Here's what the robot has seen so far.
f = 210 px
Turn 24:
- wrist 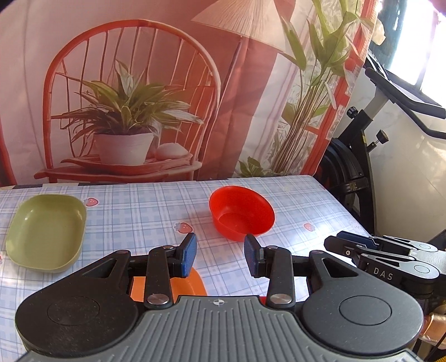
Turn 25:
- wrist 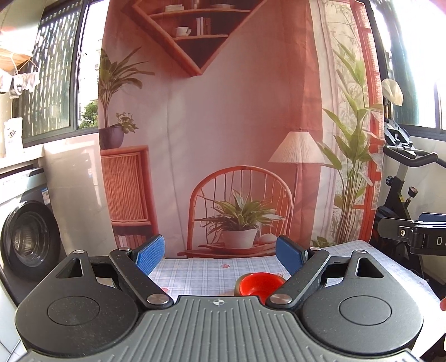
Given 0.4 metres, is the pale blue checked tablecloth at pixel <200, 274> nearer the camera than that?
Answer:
No
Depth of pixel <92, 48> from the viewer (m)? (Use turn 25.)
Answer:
1.052 metres
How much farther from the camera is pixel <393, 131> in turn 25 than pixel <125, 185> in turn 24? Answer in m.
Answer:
0.384 metres
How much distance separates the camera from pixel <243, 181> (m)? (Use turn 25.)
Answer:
0.776 metres
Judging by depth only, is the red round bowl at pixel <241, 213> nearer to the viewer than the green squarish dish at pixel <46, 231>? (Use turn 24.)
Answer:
No
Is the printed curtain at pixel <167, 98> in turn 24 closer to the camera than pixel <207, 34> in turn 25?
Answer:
Yes
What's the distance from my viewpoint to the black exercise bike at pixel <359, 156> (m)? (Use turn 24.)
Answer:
0.724 metres
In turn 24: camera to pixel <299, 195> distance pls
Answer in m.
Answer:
0.532 metres
